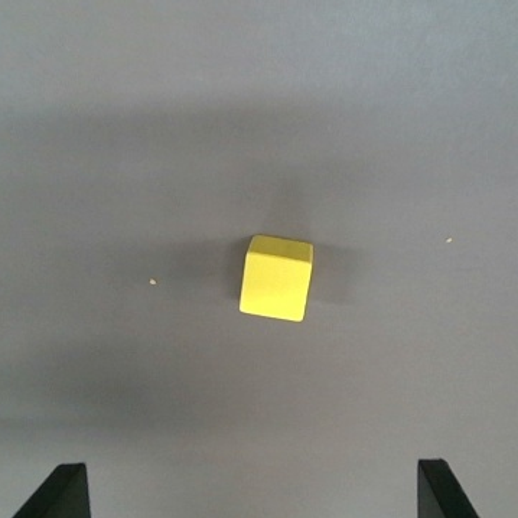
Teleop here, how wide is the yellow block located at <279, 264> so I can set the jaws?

4.8 cm.

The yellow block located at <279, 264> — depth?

41.1 cm.

